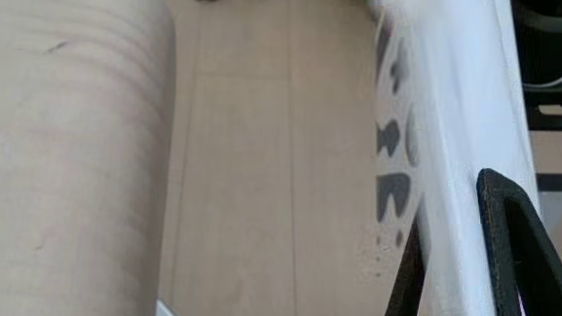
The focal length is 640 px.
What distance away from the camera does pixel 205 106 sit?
4.398 ft

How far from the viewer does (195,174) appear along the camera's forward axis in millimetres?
1228

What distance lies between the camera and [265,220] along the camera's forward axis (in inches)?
45.98

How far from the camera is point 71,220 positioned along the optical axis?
10.57 inches

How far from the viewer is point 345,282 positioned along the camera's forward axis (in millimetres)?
1088

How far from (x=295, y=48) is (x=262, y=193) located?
0.417m

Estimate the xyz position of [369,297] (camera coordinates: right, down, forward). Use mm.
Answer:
(152, 239, 1073)

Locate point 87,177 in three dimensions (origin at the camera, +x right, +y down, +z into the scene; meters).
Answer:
(-0.077, 0.009, 0.284)

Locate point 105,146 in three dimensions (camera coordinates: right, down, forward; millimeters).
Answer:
(-73, -4, 298)

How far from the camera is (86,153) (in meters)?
0.291

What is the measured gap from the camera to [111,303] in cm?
25.6

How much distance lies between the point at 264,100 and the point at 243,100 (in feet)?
0.134

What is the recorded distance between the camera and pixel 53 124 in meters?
0.297

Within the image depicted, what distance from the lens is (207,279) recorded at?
3.565ft

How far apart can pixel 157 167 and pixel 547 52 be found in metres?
0.346

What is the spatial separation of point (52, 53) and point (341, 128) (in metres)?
1.021
